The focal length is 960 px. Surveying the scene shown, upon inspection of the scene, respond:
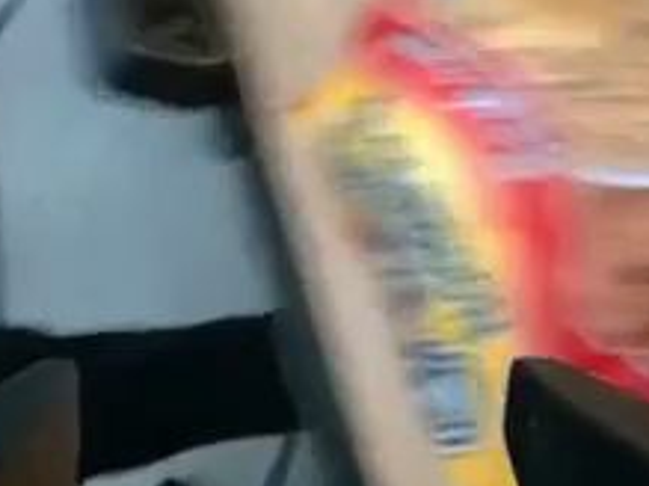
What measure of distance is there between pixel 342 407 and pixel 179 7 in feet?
0.476

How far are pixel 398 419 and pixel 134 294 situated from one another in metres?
1.584

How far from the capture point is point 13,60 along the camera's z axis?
2.285m

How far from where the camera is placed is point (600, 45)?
0.198 meters

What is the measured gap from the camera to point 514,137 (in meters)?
0.206

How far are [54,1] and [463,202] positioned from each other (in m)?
2.142

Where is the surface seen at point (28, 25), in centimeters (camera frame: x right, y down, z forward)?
(-72.5, -53.1, 225.5)

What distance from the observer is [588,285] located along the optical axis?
191mm

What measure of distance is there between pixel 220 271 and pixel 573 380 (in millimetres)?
1553

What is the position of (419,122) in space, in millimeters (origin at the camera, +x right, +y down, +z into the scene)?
(20, -27, 222)

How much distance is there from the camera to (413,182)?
223 millimetres

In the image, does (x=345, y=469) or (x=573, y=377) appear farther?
(x=345, y=469)

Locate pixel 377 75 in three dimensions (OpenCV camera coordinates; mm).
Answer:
(12, -40, 235)

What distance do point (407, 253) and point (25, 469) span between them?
0.155 meters

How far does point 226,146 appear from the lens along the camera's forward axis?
360 mm

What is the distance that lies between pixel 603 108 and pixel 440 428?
0.078 m

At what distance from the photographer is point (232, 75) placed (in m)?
0.332

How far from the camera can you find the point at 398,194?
8.99 inches

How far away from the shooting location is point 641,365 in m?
0.186
